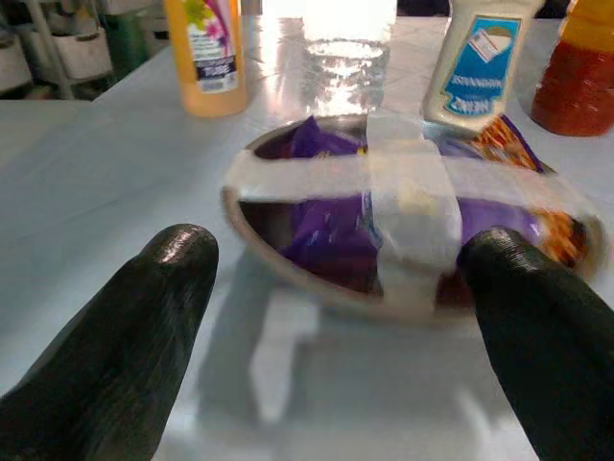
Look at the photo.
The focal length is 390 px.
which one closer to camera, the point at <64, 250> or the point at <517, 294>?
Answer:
The point at <517, 294>
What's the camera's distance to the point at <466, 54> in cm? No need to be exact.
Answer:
26 centimeters
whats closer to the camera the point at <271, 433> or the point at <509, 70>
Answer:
The point at <271, 433>
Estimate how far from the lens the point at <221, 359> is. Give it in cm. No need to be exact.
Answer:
13 centimeters
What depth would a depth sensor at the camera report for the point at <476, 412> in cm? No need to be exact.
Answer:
12 centimeters
